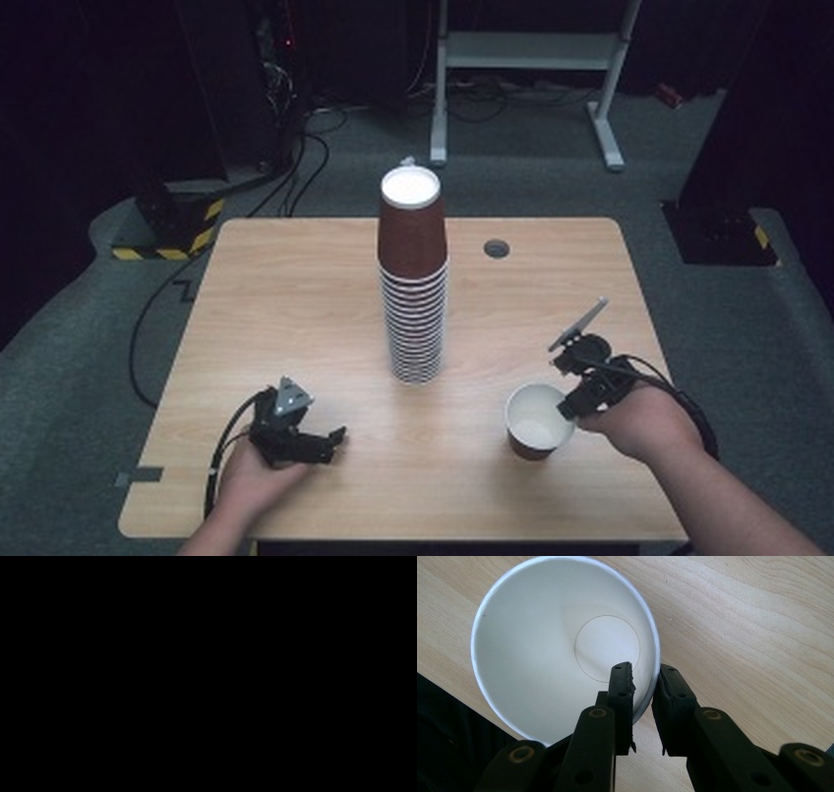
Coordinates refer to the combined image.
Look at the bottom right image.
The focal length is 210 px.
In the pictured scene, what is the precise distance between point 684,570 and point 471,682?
23.6 centimetres

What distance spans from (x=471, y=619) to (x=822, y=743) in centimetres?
36.9

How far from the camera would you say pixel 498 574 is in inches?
7.96

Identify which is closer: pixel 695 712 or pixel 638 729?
pixel 695 712

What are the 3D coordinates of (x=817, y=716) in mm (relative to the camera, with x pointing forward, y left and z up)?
(210, -190, -42)

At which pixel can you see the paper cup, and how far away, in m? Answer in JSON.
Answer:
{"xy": [539, 650], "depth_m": 0.162}

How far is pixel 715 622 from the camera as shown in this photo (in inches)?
7.93

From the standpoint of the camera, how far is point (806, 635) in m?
0.200

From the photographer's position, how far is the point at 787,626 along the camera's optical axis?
0.200 metres

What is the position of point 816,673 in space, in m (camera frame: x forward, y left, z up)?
(0.204, -0.185, 0.000)

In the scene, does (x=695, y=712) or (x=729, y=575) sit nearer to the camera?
(x=695, y=712)

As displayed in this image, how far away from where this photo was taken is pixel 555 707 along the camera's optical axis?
159mm

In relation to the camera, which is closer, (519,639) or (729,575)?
(519,639)

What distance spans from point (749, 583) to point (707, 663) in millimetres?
82

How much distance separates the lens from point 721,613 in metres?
0.200

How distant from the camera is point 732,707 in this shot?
21.1cm

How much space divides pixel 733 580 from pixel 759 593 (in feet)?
0.089

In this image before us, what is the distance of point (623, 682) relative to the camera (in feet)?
0.289
